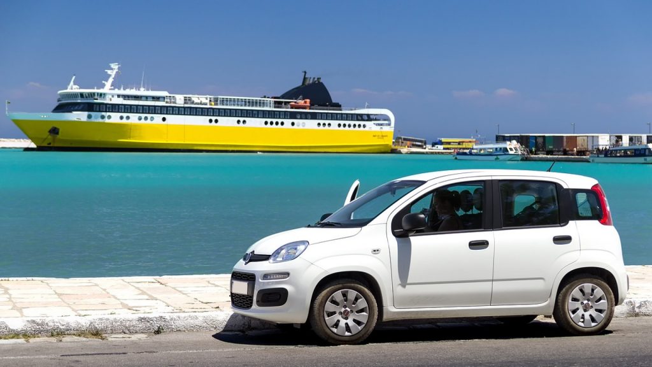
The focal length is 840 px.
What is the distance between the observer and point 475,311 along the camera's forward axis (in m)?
7.09

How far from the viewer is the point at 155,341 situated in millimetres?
7012

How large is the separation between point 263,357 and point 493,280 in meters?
2.10

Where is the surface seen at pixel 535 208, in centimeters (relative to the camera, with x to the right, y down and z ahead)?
(186, 22, 743)

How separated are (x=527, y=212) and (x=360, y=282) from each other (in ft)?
5.57

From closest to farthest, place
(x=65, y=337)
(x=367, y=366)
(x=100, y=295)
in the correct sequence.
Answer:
(x=367, y=366)
(x=65, y=337)
(x=100, y=295)

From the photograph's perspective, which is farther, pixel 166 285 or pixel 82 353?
pixel 166 285

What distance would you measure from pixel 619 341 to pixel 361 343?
2181mm

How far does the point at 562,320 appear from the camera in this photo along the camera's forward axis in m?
7.28

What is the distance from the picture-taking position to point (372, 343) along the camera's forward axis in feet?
23.0

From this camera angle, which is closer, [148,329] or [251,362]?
[251,362]

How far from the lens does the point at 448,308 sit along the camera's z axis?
7.03m

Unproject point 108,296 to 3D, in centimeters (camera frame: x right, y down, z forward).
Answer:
(-223, 116, 860)

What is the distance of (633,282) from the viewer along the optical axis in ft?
32.7

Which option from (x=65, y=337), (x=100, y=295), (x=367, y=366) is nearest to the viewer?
(x=367, y=366)

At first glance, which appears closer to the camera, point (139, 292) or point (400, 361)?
point (400, 361)

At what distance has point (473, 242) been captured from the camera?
7.07m

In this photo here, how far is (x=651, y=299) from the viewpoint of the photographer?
853 cm

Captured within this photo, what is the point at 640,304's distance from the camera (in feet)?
27.8

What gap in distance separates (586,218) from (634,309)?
1.59m

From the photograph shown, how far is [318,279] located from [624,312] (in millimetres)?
3549

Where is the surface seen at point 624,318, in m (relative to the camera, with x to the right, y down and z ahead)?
(2.99, 1.35, 8.37)

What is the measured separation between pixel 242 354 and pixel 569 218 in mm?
3123
